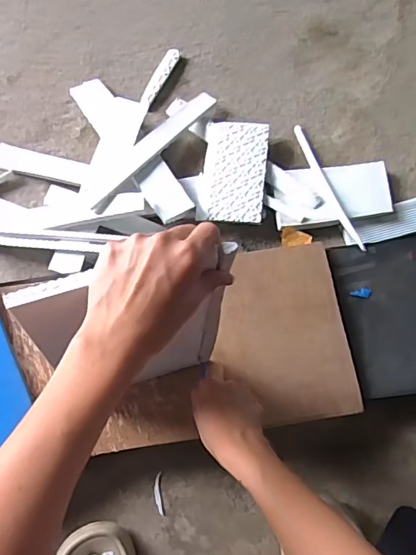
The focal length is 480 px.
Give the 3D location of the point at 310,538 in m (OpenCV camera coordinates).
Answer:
(0.073, 0.191, 0.339)

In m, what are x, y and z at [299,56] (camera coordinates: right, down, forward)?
(0.147, -0.361, 0.850)

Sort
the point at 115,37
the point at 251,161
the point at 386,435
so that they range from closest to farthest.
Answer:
the point at 386,435
the point at 251,161
the point at 115,37

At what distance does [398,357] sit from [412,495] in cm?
18.4

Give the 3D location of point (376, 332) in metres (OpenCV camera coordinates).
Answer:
(0.218, 0.077, 0.645)

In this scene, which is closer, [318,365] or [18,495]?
[18,495]

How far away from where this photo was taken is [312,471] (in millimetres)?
636

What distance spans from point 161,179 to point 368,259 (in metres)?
0.310

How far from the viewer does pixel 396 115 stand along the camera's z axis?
82.0 centimetres

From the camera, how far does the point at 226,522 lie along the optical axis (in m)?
0.605

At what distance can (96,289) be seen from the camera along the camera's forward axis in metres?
0.319

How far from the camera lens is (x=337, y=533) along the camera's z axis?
33.4 centimetres

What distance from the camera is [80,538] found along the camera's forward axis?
0.548m

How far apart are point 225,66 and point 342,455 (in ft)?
2.071

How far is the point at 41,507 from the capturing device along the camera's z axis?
23.6 centimetres

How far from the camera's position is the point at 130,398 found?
0.580m

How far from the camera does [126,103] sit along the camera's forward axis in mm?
765

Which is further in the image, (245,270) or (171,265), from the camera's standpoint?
(245,270)

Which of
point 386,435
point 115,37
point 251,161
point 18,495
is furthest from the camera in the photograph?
point 115,37

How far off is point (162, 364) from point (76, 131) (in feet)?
1.383

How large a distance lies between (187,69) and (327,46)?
238 millimetres

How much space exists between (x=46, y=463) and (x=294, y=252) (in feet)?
1.551

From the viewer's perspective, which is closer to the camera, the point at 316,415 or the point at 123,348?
the point at 123,348
